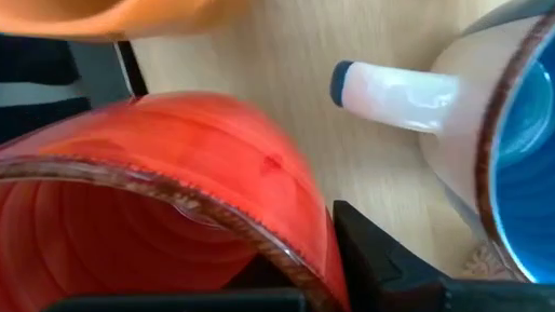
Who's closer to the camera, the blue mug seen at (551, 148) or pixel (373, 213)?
the blue mug seen at (551, 148)

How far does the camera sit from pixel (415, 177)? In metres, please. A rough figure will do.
~0.18m

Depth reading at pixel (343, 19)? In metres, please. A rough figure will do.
~0.17m

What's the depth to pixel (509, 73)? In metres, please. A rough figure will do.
~0.07m

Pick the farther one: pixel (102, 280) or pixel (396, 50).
pixel (396, 50)

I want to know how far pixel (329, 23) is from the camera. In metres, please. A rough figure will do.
~0.17m

